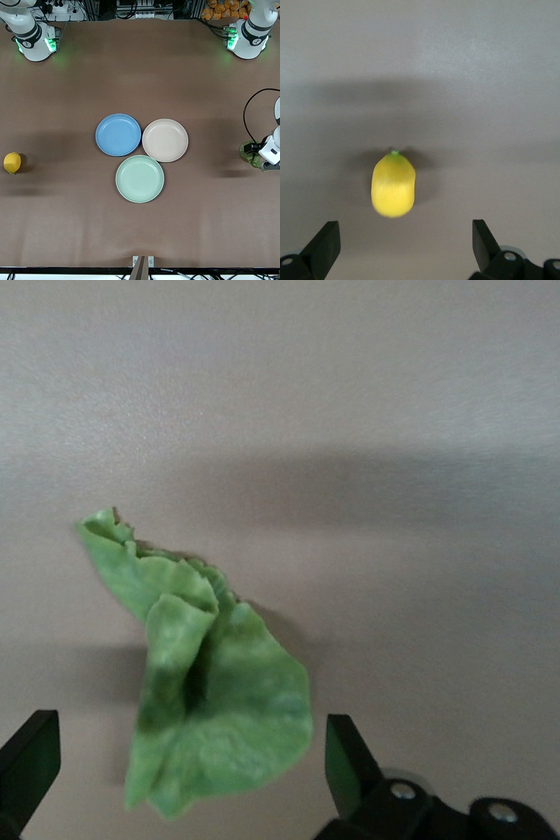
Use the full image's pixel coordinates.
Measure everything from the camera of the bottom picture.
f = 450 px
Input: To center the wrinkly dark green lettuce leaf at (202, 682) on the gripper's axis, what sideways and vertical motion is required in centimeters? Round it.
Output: right by 0 centimetres, then up by 1 centimetre
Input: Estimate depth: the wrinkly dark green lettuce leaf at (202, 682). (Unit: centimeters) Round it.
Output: 19 centimetres
